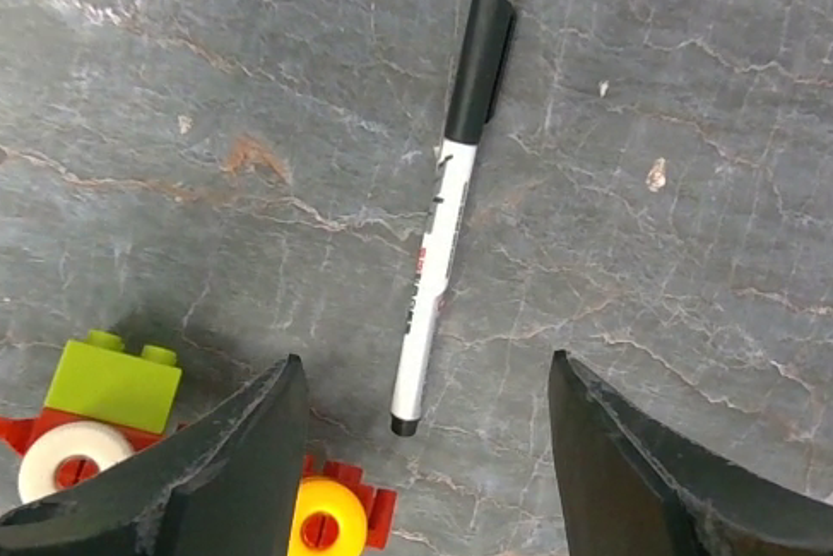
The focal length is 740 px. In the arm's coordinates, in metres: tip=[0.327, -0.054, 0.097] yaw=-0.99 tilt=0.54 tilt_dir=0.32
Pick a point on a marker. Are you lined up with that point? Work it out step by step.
Marker: at (491, 12)
Where the gripper would land: (388, 243)
Offset right in the image ~ 0.028 m
Offset up in the image ~ 0.068 m
Image right, in the arm's axes = (cos(yaw), sin(yaw)) = (cos(-0.99), sin(-0.99)) = (0.549, -0.836)
Image up, in the arm's axes = (-sin(yaw), cos(yaw)) = (0.836, 0.549)
Move = offset right * image right + offset up * image up = 0.028 * (0.549, -0.836) + 0.068 * (0.836, 0.549) = (0.072, 0.014) m
Goal = tip + move = (0.327, -0.054) + (0.072, 0.014) = (0.399, -0.040) m
Distance to move = sqrt(0.072**2 + 0.014**2) = 0.073 m
Lined up (within 0.02 m)? 0.073 >= 0.02, so no
